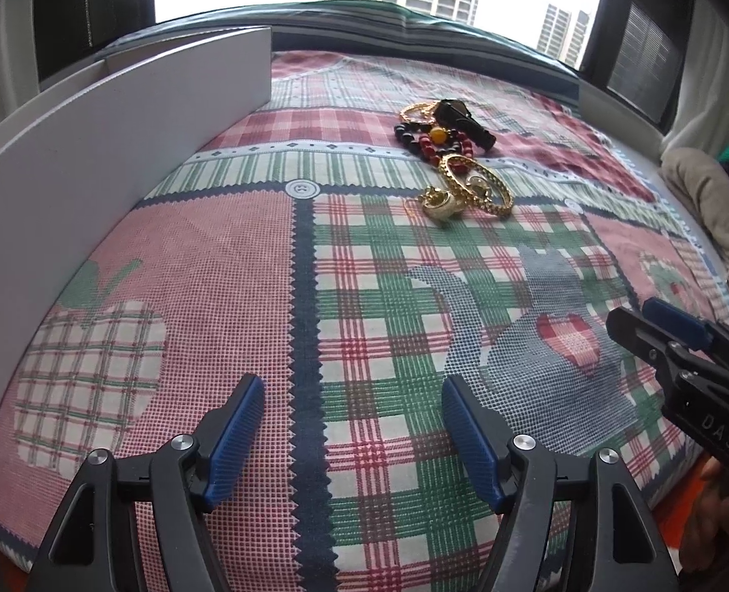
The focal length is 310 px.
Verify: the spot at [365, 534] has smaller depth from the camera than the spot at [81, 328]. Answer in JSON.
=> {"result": true}
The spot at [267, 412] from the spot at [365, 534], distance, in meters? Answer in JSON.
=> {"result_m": 0.059}
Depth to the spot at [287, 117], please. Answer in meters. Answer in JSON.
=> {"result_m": 0.280}
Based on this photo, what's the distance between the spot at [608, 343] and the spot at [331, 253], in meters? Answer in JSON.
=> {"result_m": 0.182}
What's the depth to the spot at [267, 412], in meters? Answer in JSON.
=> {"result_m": 0.112}
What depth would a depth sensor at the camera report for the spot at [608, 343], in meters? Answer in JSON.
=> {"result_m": 0.153}
